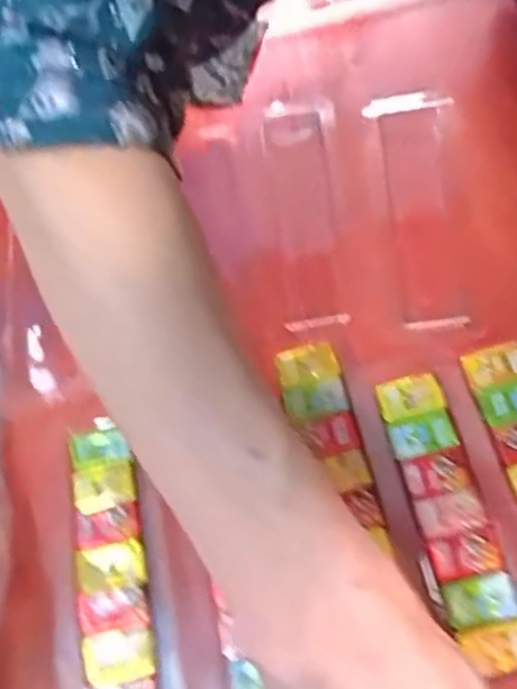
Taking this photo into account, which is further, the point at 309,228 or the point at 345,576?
the point at 309,228

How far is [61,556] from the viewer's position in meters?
0.31

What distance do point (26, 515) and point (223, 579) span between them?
0.14 meters

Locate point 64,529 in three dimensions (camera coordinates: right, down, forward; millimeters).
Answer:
(-81, 80, 317)

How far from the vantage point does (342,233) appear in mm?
349

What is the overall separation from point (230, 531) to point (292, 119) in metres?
0.25

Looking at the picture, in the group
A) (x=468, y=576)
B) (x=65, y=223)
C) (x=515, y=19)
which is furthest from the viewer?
(x=515, y=19)

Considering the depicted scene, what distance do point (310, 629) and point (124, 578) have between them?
0.11 m

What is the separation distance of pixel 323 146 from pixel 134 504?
202mm

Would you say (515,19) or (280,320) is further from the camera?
(515,19)

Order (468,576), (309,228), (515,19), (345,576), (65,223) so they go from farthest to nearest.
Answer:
(515,19), (309,228), (468,576), (65,223), (345,576)

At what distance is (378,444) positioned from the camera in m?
0.29

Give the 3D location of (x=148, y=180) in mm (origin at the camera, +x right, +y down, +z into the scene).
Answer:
(-32, -49, 230)

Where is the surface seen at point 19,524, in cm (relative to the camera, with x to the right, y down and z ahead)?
(-9.8, 7.6, 31.2)

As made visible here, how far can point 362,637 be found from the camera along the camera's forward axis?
194mm

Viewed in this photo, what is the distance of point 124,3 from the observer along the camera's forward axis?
0.23 meters

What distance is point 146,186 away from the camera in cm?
22.9

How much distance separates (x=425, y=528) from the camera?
0.27 meters

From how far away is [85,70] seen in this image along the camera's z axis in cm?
22.8

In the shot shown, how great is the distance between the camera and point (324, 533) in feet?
0.67

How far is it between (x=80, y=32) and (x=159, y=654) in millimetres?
215

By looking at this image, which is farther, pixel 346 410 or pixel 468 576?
pixel 346 410
